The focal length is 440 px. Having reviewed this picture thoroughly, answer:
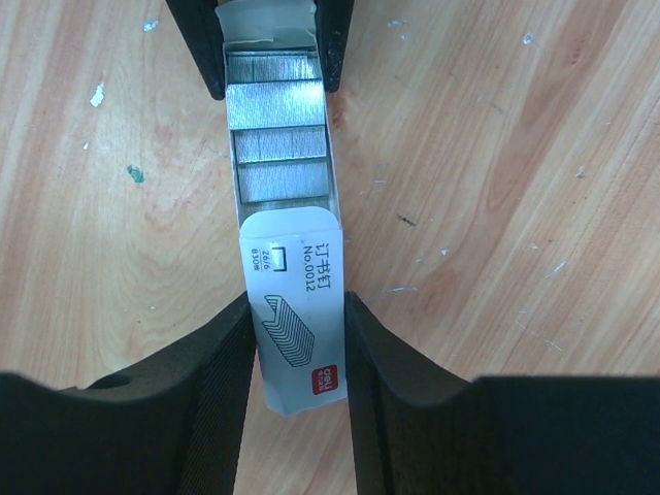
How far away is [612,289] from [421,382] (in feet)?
0.381

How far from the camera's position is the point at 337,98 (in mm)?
135

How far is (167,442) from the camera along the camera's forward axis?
60 millimetres

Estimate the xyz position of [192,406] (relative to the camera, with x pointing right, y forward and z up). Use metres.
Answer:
(-0.022, 0.071, -0.026)

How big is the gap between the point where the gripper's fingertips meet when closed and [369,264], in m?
0.027

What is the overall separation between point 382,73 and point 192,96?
0.058 metres

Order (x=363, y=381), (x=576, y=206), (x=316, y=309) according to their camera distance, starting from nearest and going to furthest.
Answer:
(x=363, y=381) → (x=316, y=309) → (x=576, y=206)

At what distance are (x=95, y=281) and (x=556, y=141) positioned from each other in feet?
0.518

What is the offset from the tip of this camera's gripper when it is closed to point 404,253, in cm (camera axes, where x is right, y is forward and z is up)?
(3.5, 0.1, 1.7)

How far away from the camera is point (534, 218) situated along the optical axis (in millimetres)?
149

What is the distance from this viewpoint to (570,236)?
0.151 metres

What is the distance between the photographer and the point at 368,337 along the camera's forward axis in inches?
4.00

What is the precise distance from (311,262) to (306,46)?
5.8 cm

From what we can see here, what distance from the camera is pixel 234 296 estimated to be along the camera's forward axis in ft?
0.498

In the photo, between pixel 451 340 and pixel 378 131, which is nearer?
pixel 378 131

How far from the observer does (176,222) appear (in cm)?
14.3

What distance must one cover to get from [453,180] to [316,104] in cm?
5.2

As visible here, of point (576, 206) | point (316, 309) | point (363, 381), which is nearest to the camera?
point (363, 381)

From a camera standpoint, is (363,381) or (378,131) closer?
(363,381)

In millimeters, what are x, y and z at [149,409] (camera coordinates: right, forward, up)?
(-22, 54, -20)

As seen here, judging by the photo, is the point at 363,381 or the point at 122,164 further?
the point at 122,164

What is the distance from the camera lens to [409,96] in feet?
0.446

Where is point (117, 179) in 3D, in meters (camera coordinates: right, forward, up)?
(-0.068, 0.139, 0.022)

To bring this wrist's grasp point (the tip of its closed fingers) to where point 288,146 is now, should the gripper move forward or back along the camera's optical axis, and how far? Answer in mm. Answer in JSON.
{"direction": "back", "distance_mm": 27}

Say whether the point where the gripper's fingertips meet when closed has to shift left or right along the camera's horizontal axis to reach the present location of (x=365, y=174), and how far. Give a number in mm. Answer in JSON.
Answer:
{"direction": "right", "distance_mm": 22}

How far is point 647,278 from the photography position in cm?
15.7

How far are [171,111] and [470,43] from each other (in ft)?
0.303
